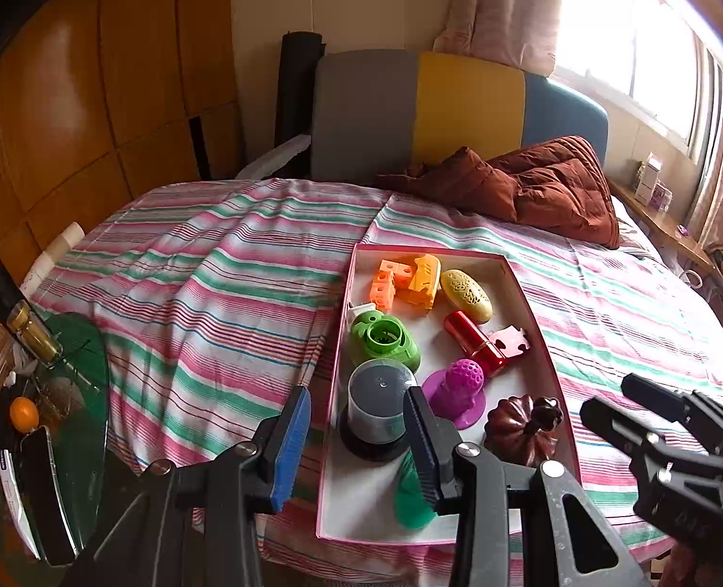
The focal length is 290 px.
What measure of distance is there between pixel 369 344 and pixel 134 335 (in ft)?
0.921

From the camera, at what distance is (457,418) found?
0.689 feet

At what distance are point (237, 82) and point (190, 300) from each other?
140.8cm

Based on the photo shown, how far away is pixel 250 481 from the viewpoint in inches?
2.52

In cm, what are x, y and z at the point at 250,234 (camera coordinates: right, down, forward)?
(-17.0, -9.4, 42.3)

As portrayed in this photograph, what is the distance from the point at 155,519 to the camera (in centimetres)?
4.0

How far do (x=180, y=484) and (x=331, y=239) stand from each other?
0.372 m

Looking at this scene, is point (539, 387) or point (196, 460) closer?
point (196, 460)

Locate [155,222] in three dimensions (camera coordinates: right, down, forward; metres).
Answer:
(-0.426, -0.157, 0.489)

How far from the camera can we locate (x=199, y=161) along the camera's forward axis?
1.035m

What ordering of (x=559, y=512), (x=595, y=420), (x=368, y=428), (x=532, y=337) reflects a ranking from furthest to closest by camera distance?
(x=532, y=337) > (x=368, y=428) > (x=595, y=420) > (x=559, y=512)

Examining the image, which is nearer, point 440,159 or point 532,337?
point 532,337

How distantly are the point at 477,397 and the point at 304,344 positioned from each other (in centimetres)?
16.5

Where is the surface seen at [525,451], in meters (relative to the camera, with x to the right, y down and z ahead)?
(0.113, 0.105, 0.155)

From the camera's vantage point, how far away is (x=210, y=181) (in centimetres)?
62.3

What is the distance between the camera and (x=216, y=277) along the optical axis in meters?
0.348

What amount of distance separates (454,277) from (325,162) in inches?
36.06

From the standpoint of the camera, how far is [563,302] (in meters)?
0.323

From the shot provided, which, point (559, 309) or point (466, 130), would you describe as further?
point (466, 130)

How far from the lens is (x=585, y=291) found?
0.349m

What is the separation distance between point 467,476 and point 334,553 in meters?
0.160

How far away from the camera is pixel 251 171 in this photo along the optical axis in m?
0.718

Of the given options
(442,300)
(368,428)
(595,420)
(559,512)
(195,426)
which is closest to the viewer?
(559,512)
